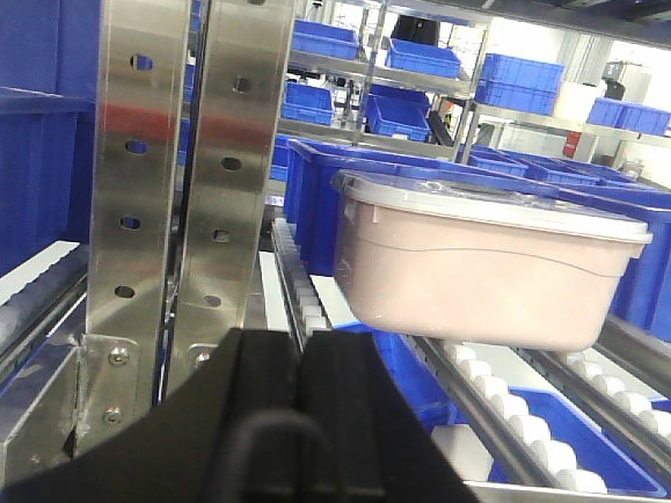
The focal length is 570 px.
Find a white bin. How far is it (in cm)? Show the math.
Position in the image: (484, 261)
Opposite edges: (336, 248), (620, 277)
Apparent size = sqrt((620 - 336)**2 + (277 - 248)**2) = 285 px
Physical size ~ 29.3 cm
Depth = focal length * physical size / apparent size = 570 * 29.3 / 285 = 58.6 cm
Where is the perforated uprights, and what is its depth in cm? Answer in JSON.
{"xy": [155, 170], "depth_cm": 34.7}
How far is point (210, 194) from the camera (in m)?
0.371
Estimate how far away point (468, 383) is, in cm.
55.0
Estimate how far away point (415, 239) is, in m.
0.552
